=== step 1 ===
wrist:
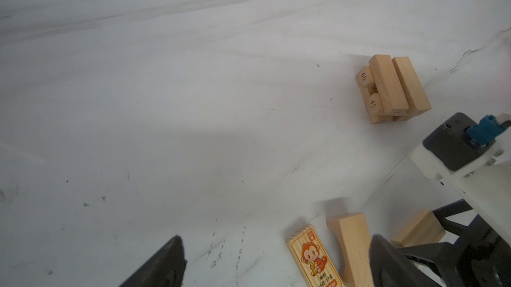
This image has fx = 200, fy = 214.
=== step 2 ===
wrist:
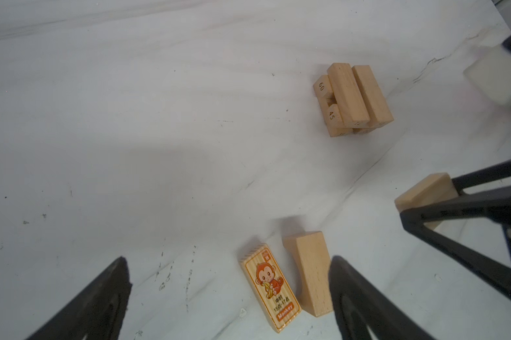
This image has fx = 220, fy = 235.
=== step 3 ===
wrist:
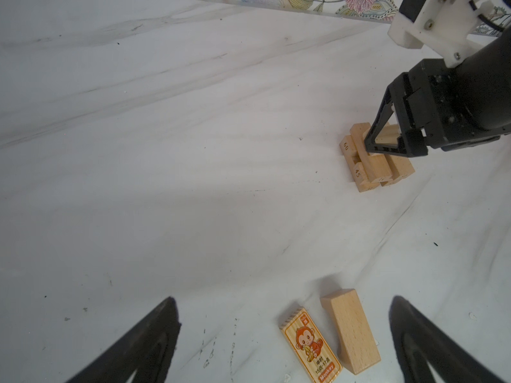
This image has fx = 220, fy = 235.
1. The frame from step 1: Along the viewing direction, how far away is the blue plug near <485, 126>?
0.143 m.
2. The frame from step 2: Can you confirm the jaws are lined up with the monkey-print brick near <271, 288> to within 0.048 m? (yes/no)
No.
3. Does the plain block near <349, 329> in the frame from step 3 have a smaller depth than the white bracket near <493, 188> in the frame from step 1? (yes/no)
No.
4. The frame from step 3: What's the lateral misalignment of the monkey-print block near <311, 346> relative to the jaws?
0.026 m to the right.
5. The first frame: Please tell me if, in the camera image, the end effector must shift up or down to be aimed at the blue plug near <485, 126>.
Up.
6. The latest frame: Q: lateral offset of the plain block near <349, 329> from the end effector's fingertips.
0.062 m to the right.
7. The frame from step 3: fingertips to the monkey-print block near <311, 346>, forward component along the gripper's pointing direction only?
0.056 m.
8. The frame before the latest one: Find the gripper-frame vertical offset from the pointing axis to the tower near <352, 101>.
0.017 m up.
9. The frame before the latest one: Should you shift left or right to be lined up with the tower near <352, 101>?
Right.
